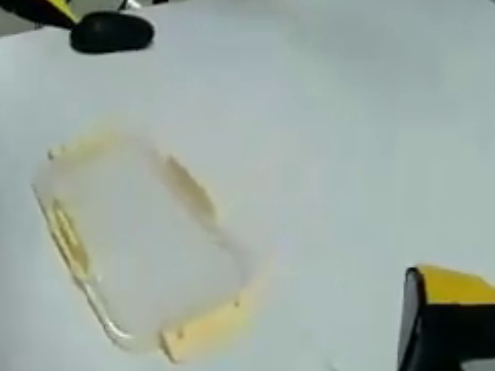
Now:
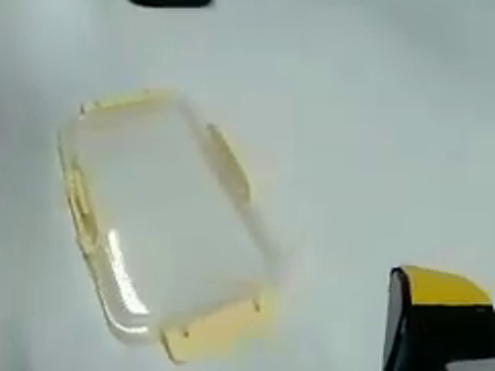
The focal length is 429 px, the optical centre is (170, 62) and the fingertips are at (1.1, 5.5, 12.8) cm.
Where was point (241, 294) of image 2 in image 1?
[223, 296]
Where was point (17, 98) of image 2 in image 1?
out of view
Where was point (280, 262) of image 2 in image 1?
[253, 266]
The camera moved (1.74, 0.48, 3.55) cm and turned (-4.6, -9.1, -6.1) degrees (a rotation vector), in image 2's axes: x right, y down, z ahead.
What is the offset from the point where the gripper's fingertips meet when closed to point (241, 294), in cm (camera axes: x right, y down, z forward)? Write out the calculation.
In image 1: (223, 296)
Lens distortion: too large to triangulate
Depth ≈ 21.5 cm
Right of the camera ≈ 4.0 cm
Down from the camera ≈ 13.1 cm
From the fingertips = (right, down, depth) − fingertips = (4.0, 13.1, 21.5) − (1.1, 5.5, 12.8) = (2.9, 7.6, 8.7) cm
Between the fingers? no
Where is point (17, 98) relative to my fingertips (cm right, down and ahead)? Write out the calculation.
In image 1: out of view, so can't triangulate
Depth ≈ 33.9 cm
Right of the camera ≈ -12.7 cm
Down from the camera ≈ 2.9 cm
From the fingertips = (right, down, depth) − fingertips = (-12.7, 2.9, 33.9) − (1.1, 5.5, 12.8) = (-13.8, -2.6, 21.1) cm
Between the fingers? no
